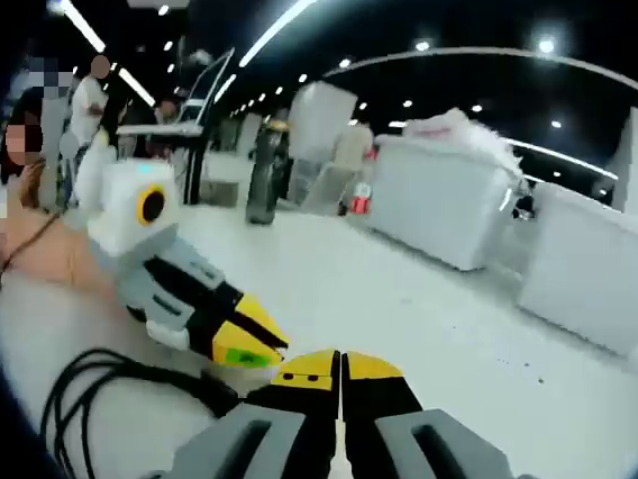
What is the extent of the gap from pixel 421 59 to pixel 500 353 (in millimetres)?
3786

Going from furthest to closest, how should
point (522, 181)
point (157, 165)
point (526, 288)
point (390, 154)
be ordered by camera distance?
point (390, 154), point (522, 181), point (526, 288), point (157, 165)

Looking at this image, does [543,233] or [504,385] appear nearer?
[504,385]

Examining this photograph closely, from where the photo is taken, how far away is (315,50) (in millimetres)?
3034

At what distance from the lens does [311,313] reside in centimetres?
25.6

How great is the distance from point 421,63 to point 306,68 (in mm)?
2176

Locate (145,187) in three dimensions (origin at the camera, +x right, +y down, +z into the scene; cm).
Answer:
(-11.4, -3.2, 12.1)

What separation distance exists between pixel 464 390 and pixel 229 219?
1.714 feet

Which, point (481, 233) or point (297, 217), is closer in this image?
point (481, 233)

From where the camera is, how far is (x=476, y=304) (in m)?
0.333

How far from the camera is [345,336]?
0.225 meters

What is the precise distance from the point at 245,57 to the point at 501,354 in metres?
4.588

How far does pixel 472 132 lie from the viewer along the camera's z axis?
422 mm

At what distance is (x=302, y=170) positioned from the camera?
14.456 feet

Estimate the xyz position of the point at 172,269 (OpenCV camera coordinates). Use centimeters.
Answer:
(-11.8, 2.4, 16.4)

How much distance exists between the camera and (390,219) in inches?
25.78

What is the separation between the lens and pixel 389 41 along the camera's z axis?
7.528ft

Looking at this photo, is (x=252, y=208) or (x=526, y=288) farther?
(x=252, y=208)

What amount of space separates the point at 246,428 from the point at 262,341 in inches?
4.76

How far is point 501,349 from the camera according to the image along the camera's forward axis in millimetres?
210

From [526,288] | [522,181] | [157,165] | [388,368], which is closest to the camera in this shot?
[388,368]

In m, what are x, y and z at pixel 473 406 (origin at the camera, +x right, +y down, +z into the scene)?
(0.125, 0.145, 0.133)

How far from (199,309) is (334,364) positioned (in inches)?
4.09
